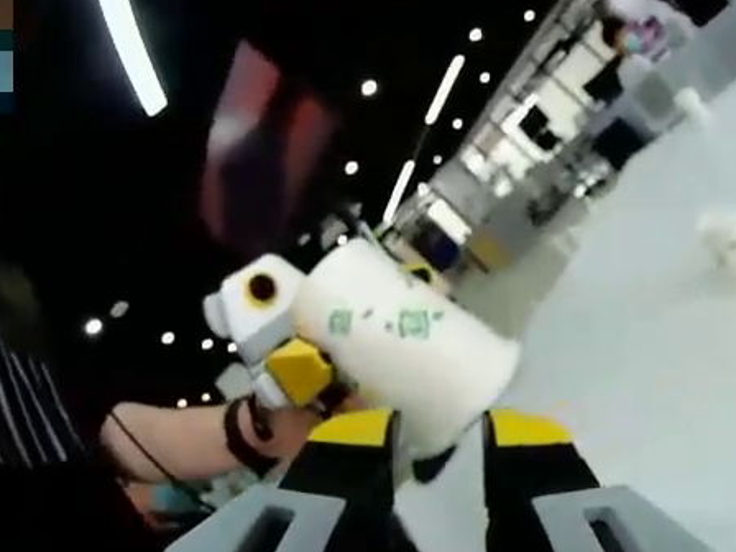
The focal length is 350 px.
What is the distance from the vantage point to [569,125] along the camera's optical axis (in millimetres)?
4464

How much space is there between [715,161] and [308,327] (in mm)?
699

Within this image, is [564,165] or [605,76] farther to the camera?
[564,165]

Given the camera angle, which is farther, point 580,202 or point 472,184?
point 472,184

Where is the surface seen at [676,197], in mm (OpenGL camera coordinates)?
(553, 139, -440)

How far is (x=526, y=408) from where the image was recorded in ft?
1.46

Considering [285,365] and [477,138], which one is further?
[477,138]

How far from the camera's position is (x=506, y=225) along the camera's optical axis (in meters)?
4.98

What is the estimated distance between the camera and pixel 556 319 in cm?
58.0

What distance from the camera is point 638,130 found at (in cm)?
283.8

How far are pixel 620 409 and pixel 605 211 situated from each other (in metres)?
0.71

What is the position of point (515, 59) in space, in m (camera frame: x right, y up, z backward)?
(2.277, 3.595, -4.581)

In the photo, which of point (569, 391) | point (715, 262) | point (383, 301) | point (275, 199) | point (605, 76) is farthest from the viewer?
point (605, 76)

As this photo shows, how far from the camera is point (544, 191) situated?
4774 millimetres

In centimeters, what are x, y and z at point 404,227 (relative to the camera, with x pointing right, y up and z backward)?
(64.7, 85.5, -610.4)

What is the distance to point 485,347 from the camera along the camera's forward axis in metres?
0.12

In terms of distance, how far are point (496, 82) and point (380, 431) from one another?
6239 millimetres

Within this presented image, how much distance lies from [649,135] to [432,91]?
2.87 metres

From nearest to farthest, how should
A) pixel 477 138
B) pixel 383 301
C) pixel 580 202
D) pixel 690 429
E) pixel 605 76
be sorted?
pixel 383 301 → pixel 690 429 → pixel 605 76 → pixel 580 202 → pixel 477 138

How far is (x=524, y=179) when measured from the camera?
4.90 metres

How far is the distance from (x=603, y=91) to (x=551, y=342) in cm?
467.4

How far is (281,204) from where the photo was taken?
761mm

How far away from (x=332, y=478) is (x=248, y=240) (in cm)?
91.4
